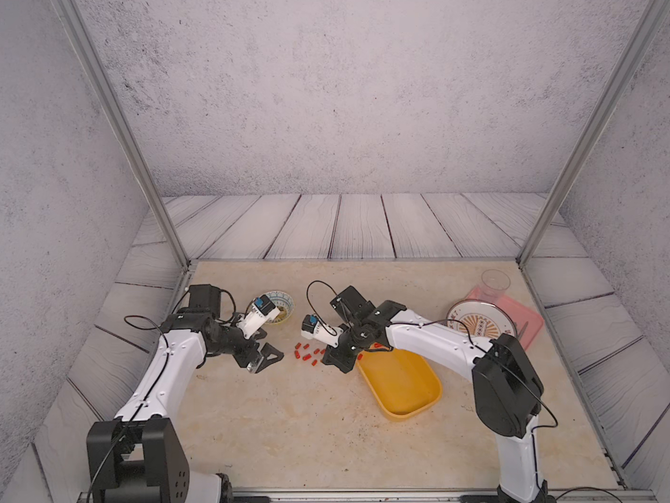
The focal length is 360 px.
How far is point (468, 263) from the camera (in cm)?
123.8
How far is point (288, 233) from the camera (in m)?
1.193
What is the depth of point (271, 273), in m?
1.213
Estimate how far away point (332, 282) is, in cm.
118.7
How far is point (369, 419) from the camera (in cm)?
88.5
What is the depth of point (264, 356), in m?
0.734
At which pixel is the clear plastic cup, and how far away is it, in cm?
(495, 284), 110.3 cm
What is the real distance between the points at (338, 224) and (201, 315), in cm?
64.6
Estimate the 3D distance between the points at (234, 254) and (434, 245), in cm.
69.7
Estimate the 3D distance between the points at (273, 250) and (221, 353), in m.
0.587
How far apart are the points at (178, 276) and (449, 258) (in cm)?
96.1
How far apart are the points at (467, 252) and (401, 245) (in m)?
0.243
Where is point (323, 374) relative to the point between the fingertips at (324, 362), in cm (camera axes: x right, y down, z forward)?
-0.4, 4.9, 8.7
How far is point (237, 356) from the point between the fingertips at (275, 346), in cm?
10.3
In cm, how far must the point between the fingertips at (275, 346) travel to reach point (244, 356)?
10.6
